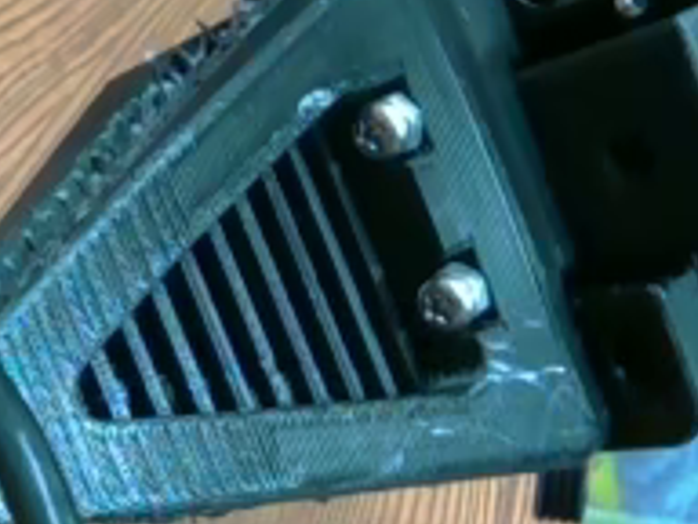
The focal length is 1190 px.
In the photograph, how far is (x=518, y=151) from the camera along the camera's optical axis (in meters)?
0.149

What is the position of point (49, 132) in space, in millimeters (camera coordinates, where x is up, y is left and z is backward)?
(68, 157, -606)

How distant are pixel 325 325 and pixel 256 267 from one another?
0.011 metres

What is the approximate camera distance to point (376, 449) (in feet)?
0.443

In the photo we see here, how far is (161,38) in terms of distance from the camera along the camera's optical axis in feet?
2.327

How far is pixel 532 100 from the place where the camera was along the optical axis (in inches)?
5.91

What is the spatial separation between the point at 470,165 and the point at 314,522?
1.435 feet

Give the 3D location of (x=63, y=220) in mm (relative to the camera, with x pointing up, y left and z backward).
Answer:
(4, 30, -121)

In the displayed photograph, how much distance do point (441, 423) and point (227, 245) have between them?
0.032 meters

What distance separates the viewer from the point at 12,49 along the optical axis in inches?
24.78

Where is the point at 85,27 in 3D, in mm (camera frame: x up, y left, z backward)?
(137, 153, -676)

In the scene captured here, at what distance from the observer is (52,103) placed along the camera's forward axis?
0.622 metres

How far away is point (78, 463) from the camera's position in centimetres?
11.3

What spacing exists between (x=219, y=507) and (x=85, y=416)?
19 mm

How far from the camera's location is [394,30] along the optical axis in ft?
0.456

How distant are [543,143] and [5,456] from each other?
8.2 cm

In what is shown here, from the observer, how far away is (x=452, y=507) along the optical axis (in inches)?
24.38
